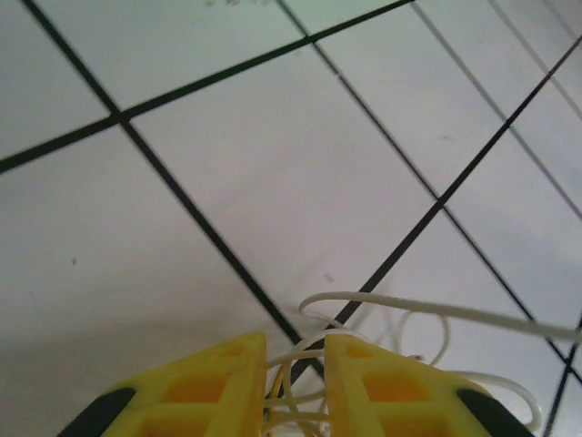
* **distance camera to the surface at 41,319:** 9.1 centimetres
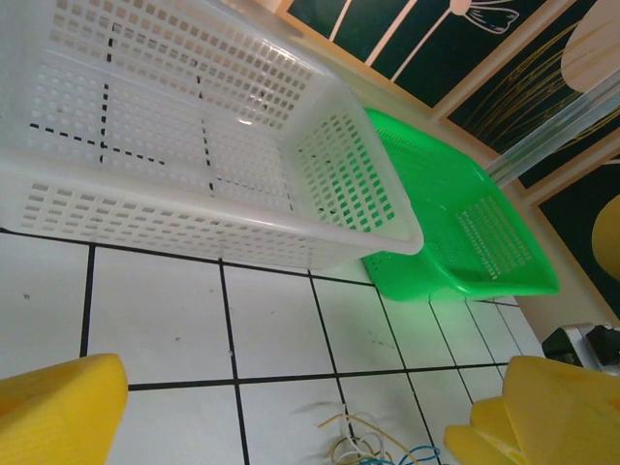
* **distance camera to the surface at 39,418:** 6.6 centimetres
